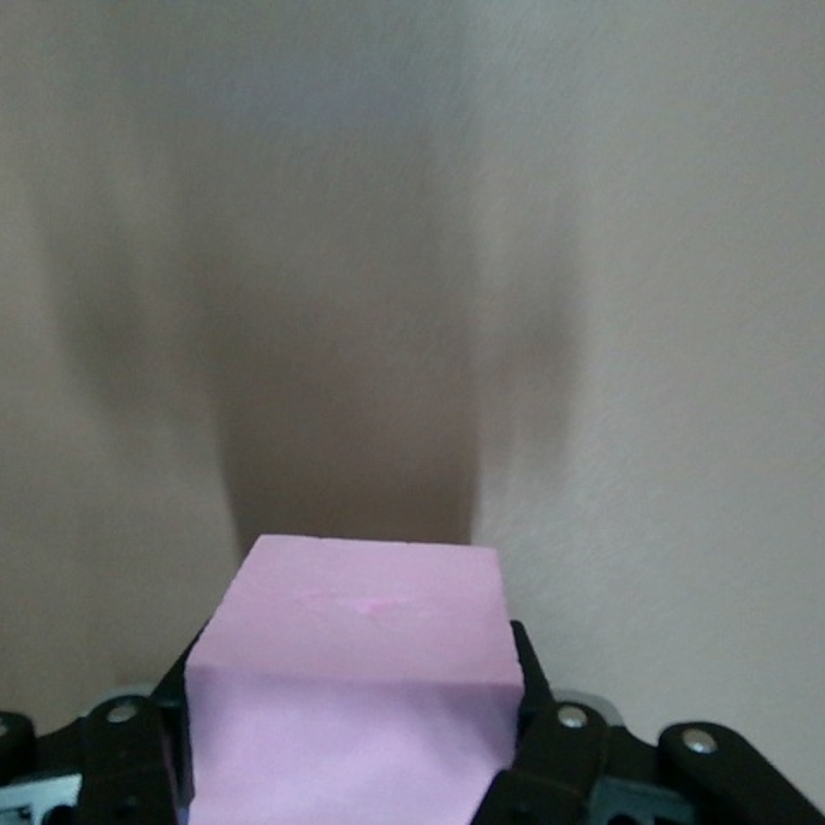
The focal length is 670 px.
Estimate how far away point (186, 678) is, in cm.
11.8
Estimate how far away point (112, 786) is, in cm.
8.7
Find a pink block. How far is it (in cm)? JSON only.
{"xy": [354, 688], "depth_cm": 11.5}
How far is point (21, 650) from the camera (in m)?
0.218
